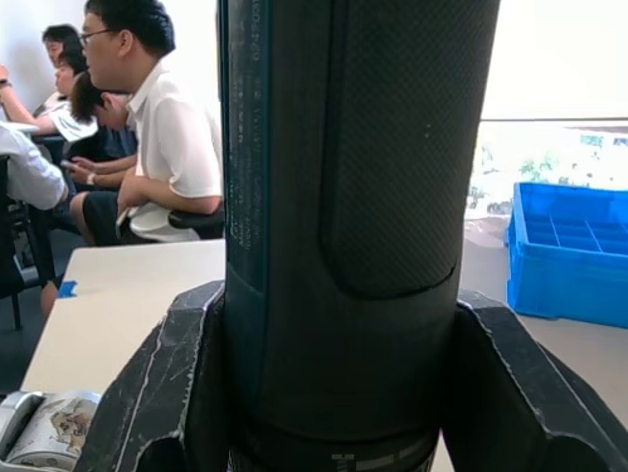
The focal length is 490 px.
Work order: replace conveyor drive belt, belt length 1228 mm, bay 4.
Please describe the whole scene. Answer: A gripper holds a large dark object with a textured panel right in front of the camera. Behind it are pale tabletops and a plastic crate by a bright window. Several people are seated on the left.
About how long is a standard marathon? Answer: A standard marathon is about 42.2 kilometres long.
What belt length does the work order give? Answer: The work order gives a belt length of 1228 mm.
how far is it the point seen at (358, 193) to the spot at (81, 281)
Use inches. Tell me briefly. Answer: About 22.7 inches apart.
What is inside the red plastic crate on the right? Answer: The crate is blue, not red; it has dividers inside.
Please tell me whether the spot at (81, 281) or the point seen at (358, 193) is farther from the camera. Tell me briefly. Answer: Looks like the spot at (81, 281).
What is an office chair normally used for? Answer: Sitting on at a desk.
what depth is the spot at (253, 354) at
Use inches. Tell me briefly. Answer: Looks like 2.7 inches.
